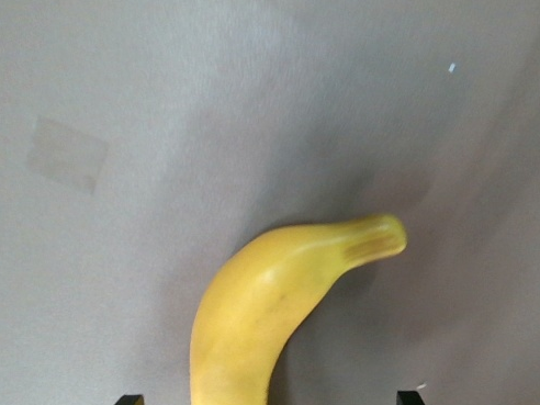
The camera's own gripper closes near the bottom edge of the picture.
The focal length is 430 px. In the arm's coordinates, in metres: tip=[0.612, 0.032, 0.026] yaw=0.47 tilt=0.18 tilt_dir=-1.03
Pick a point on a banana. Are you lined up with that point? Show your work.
Banana: pixel (258, 348)
Spot straight below the gripper: (273, 394)
Gap right in the image ≈ -0.005 m
Gap up in the image ≈ 0.024 m
Image right, in the arm's axes = (cos(yaw), sin(yaw)) = (cos(0.47), sin(0.47)) = (0.892, 0.453)
Image up, in the arm's axes = (-sin(yaw), cos(yaw)) = (-0.453, 0.892)
Move = gap right · image right + gap up · image up = -0.005 · (0.892, 0.453) + 0.024 · (-0.453, 0.892) = (-0.015, 0.019) m
New position = tip + move = (0.612, 0.032) + (-0.015, 0.019) = (0.597, 0.051) m
Distance to move = √((-0.015)² + 0.019²) = 0.024 m
Lined up (within 0.02 m)? 0.024 ≥ 0.02, so no
